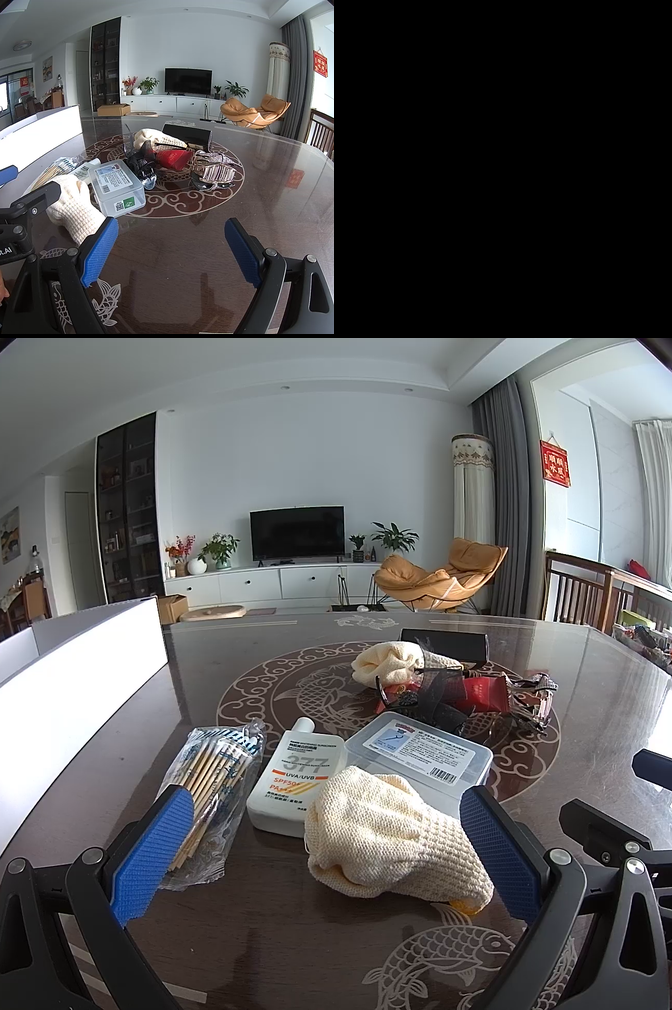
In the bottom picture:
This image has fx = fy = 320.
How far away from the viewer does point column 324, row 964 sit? 3.9 inches
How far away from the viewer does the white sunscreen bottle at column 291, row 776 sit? 7.8 inches
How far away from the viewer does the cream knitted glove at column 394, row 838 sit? 4.8 inches
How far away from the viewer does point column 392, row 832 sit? 4.9 inches
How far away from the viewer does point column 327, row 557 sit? 114.8 inches
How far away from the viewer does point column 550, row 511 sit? 73.9 inches
